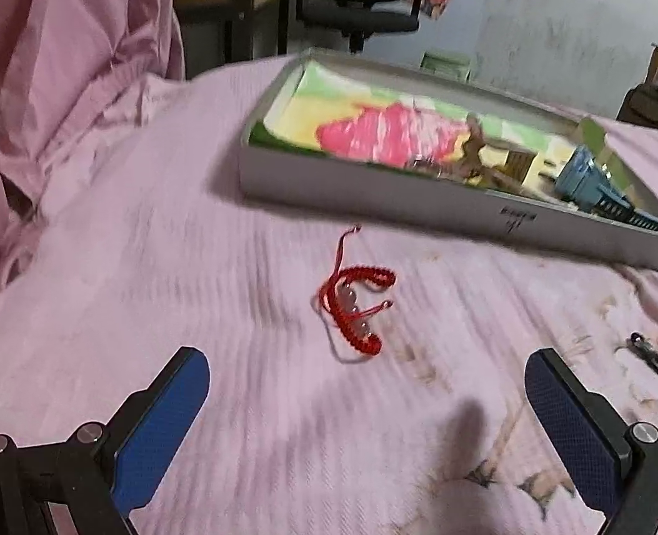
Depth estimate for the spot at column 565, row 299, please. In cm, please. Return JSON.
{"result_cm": 18.2}
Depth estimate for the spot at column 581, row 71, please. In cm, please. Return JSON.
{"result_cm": 182.7}
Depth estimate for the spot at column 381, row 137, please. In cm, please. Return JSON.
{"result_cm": 30.0}
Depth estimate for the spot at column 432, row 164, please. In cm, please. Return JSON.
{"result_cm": 28.0}
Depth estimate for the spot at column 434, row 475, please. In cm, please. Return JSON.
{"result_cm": 10.2}
